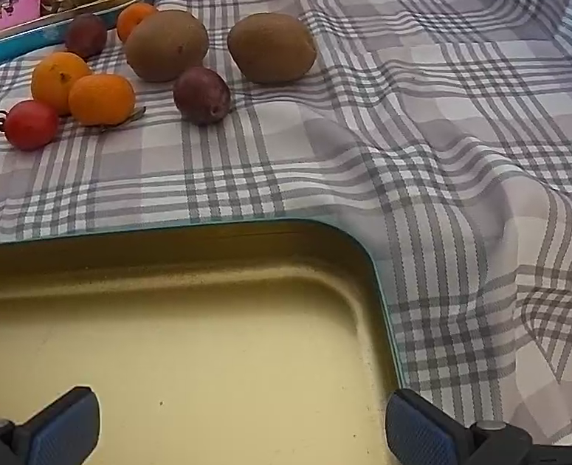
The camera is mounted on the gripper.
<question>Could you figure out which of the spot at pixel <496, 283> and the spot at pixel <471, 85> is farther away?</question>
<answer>The spot at pixel <471, 85>.</answer>
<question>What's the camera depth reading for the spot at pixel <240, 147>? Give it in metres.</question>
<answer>0.328 meters.</answer>
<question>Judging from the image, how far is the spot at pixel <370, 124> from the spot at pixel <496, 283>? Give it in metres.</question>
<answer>0.126 meters.</answer>
